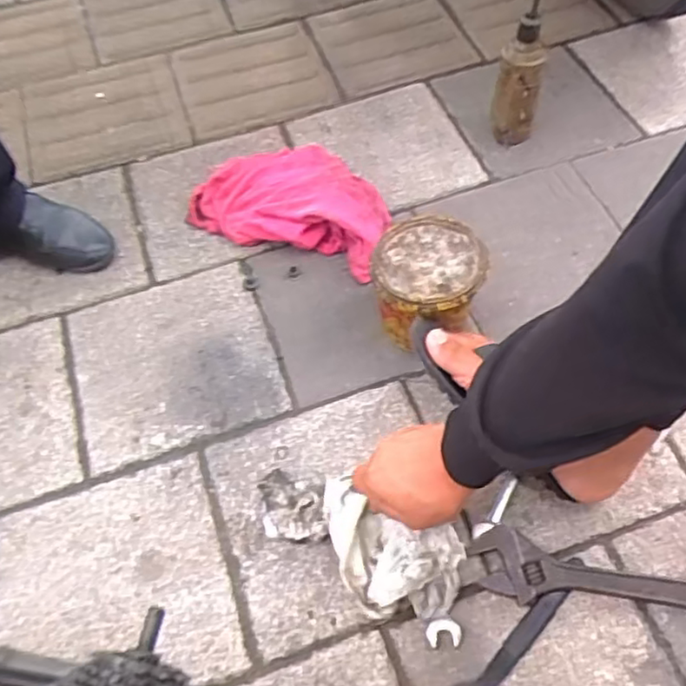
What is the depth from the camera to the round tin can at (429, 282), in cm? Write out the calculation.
Edges: (411, 217), (411, 349)
Real size across the line of sight: about 15.9 cm
Size in pixels = 349 - 217 = 132 px
Focal length: about 670 px
Distance = focal length * real size / size in pixels = 670 * 15.9 / 132 = 80.7 cm
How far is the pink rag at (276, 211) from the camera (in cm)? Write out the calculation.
Edges: (213, 171), (388, 226)
Real size across the line of sight: about 25.8 cm
Size in pixels = sqrt((388 - 213)^2 + (226 - 171)^2) = 183 px
Distance = focal length * real size / size in pixels = 670 * 25.8 / 183 = 94.5 cm
